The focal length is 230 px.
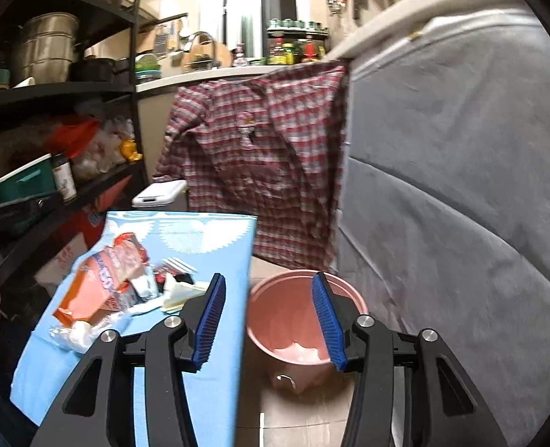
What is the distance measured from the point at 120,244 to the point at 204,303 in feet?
1.321

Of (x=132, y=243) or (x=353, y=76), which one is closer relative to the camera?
(x=132, y=243)

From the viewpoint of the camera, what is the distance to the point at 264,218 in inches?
37.55

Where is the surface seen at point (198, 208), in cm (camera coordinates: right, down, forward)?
(-35.5, -6.9, 101.0)

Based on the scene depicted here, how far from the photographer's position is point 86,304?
28.7cm

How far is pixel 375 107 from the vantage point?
37.2cm

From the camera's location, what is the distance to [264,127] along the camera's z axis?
748 millimetres

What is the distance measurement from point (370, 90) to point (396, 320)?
43.8 centimetres

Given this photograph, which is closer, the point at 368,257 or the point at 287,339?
the point at 368,257

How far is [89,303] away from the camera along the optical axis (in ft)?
0.952

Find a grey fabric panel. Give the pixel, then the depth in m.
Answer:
[453,203], 0.195 m

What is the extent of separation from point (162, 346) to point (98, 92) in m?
0.958

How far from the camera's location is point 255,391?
1.577 ft

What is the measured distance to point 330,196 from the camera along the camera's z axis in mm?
670

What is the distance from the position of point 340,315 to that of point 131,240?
1.415ft

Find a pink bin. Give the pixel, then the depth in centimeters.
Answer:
(287, 314), 56.7 centimeters

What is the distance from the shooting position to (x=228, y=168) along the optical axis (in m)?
0.900

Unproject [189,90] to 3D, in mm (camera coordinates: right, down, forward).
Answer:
(-368, -579, 811)

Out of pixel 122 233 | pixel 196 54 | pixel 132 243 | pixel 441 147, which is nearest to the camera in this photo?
pixel 441 147
